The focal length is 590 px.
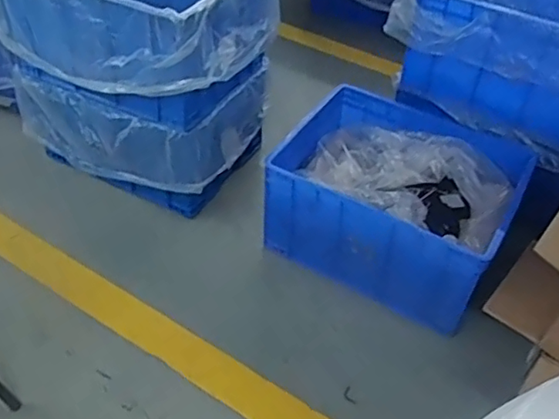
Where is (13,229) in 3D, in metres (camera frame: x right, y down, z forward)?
(-0.634, 0.047, 1.413)

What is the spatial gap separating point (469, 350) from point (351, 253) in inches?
12.33

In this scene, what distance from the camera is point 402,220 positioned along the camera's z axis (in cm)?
115.8

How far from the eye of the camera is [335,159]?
1.371 meters

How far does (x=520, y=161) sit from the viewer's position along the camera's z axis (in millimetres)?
1312

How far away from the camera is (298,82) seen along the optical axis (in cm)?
196.1

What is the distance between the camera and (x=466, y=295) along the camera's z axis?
1158mm

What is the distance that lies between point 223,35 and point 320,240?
1.595ft

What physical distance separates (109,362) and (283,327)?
394 mm

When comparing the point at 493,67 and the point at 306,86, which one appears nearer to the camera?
the point at 493,67

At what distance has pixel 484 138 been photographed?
132.6 cm

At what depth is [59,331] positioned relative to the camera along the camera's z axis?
1.272 metres

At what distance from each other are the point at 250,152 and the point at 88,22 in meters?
0.553

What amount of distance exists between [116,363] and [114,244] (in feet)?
1.234

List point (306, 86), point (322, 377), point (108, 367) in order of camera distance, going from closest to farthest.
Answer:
point (108, 367)
point (322, 377)
point (306, 86)

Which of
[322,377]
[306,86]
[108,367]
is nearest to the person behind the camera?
[108,367]

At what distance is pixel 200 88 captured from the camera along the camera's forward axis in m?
1.212

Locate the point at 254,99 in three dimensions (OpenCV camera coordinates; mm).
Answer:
(-63, -271, 1463)

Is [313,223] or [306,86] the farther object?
[306,86]

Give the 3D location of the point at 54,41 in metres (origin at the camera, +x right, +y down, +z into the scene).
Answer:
(-0.486, -0.362, 1.278)

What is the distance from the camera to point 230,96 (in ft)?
4.503

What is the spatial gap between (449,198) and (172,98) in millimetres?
639

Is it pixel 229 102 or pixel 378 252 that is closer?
pixel 378 252
